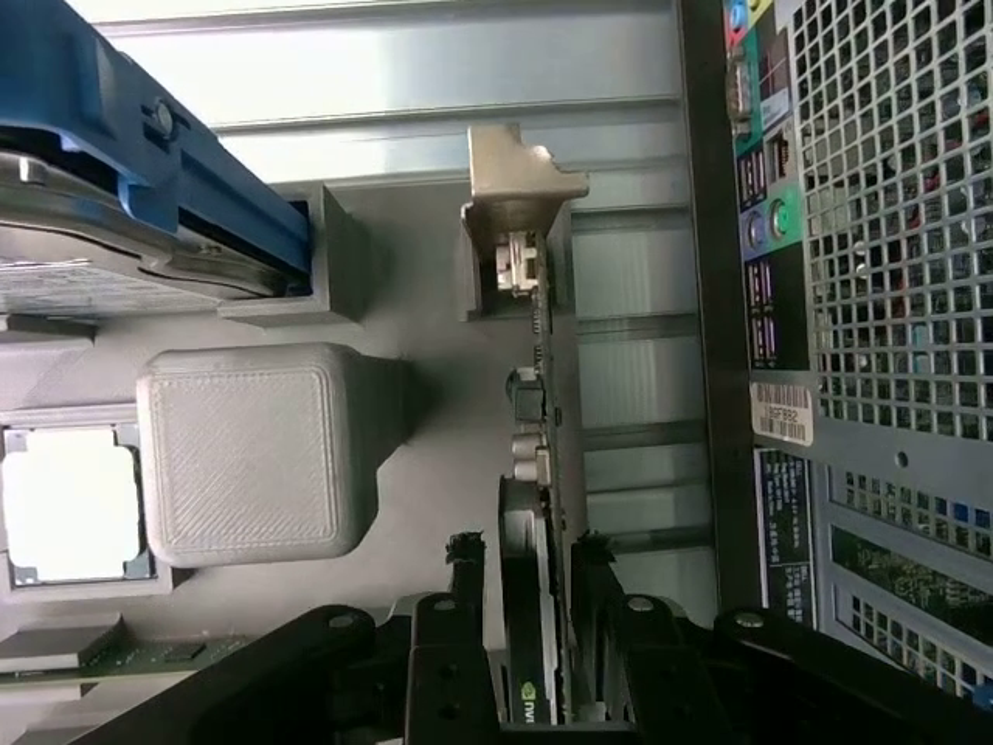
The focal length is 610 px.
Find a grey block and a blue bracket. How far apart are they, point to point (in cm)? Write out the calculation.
Grey block: at (255, 450), depth ≈ 7.7 cm
Blue bracket: at (155, 173), depth ≈ 9.0 cm
Gap across the image ≈ 4.5 cm
Depth gap = 9.0 - 7.7 = 1.3 cm
Total distance = sqrt(gap across the image^2 + depth gap^2) = sqrt(4.5^2 + 1.3^2) = 4.7 cm
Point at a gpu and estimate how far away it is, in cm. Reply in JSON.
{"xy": [545, 450], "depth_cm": 14.3}
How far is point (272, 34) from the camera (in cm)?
21.8
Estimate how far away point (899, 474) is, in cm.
13.8
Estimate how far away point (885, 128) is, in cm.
13.3
